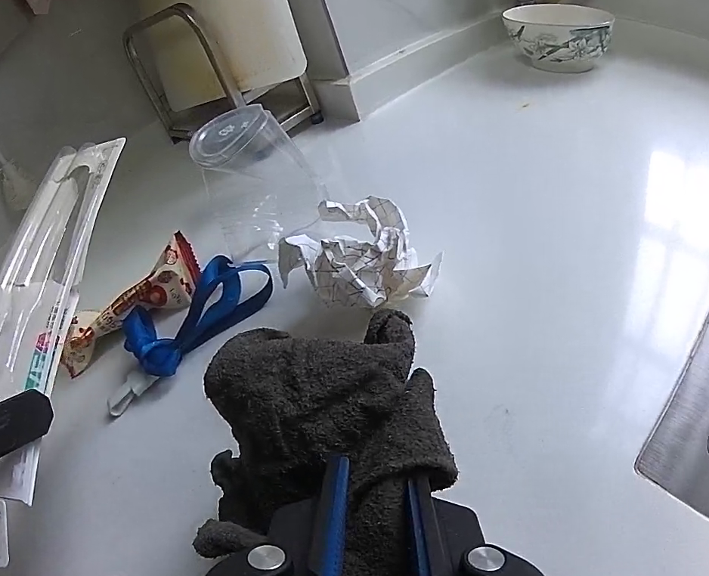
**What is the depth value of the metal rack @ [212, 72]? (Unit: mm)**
Roughly 381 millimeters from the viewpoint.

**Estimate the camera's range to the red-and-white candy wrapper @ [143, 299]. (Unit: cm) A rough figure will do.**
The camera is 27 centimeters from the red-and-white candy wrapper @ [143, 299].

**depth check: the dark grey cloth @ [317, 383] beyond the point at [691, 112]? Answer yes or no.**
no

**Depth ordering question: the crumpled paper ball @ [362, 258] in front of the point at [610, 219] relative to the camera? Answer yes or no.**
yes

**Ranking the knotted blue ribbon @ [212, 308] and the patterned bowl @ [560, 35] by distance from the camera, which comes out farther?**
The farther one is the patterned bowl.

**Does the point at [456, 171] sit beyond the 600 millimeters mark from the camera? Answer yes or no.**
no

